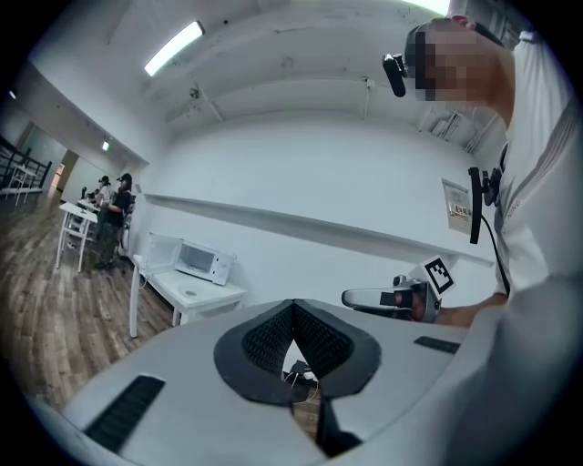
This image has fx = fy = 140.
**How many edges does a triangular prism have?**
Nine edges

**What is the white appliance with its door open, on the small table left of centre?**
A microwave

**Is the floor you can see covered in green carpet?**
No, the floor has a brown wood-plank look.

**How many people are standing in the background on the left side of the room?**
Two

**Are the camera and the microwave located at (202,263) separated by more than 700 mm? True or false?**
True.

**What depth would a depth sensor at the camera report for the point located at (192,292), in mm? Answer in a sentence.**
The distance between the lens and the point located at (192,292) is 647 mm.

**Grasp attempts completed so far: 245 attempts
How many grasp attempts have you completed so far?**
245 attempts

